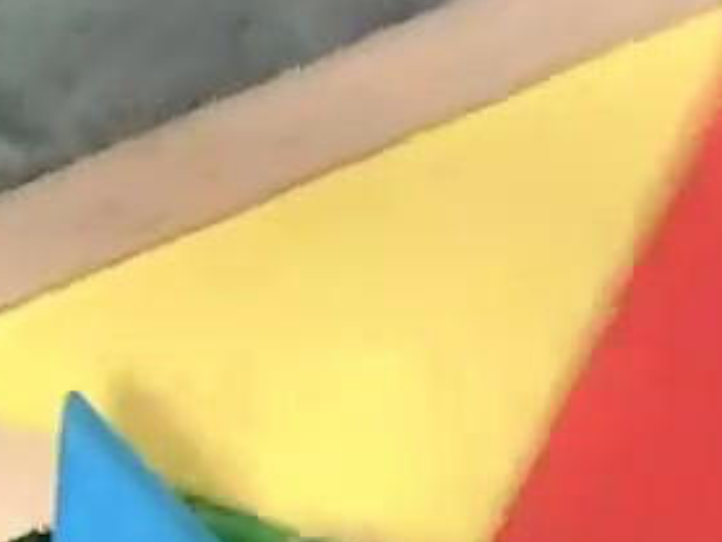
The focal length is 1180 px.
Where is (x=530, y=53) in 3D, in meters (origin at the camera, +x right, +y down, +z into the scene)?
(0.017, -0.022, 0.126)

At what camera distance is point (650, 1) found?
5.04 inches

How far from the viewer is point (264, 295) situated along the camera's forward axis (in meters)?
0.125

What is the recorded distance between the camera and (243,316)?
0.411ft

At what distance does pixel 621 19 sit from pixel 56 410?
0.230 feet

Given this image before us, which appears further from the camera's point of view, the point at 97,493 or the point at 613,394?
the point at 613,394

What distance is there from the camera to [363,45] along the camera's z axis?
124mm

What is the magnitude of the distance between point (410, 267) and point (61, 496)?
44 mm

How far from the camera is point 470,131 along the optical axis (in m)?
0.127

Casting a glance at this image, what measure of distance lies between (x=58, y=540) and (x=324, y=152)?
4.7 cm

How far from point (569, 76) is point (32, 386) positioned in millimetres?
64

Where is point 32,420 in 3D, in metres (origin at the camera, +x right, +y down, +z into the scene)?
(-0.035, 0.016, 0.122)

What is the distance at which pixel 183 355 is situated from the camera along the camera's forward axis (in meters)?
0.124

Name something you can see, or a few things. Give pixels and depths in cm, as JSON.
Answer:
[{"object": "yellow triangle", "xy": [384, 324], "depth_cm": 12.9}, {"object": "square wooden tray", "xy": [202, 144], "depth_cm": 12.0}]

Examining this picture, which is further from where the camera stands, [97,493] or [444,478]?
[444,478]

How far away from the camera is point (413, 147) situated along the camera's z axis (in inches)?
4.95

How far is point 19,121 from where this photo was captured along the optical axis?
0.394 ft
